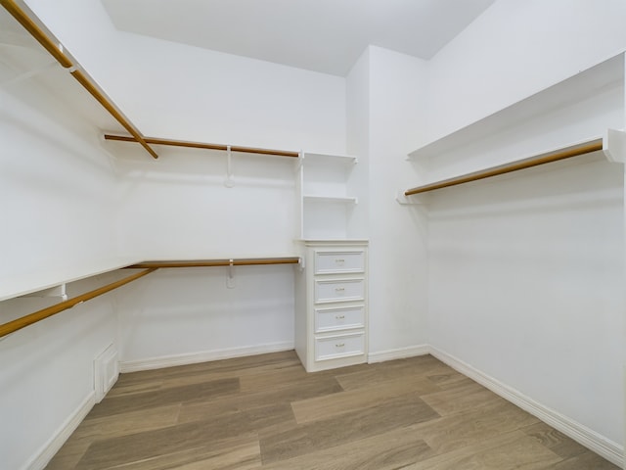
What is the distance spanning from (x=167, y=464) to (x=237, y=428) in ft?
1.10

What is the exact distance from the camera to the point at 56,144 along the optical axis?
1283 millimetres

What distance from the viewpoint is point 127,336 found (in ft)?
6.50

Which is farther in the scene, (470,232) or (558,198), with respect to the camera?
(470,232)

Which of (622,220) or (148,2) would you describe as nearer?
(622,220)

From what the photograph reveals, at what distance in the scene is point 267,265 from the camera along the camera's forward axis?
2.28 meters

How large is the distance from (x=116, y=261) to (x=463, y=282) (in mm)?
2453

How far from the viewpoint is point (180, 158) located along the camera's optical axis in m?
2.08

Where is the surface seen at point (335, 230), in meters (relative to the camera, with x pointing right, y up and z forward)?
(0.22, 0.04, 2.48)

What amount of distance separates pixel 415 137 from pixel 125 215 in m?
2.53

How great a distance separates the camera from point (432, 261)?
2246 mm

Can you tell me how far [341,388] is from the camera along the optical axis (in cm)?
174

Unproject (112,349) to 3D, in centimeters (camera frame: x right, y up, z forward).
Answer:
(-148, -84, 183)

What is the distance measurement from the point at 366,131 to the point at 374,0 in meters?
0.86

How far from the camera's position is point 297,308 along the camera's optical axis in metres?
2.23

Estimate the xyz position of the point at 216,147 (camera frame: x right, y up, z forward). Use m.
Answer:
(-0.74, 0.67, 1.91)

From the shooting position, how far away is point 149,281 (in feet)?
6.64

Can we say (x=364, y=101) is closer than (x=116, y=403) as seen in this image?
No

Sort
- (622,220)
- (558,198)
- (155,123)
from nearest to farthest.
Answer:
(622,220) < (558,198) < (155,123)

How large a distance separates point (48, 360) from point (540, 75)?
306cm

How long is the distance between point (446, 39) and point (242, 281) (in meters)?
2.69

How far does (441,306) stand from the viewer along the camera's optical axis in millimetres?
2154

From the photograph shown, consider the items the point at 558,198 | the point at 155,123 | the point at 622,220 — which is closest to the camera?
the point at 622,220
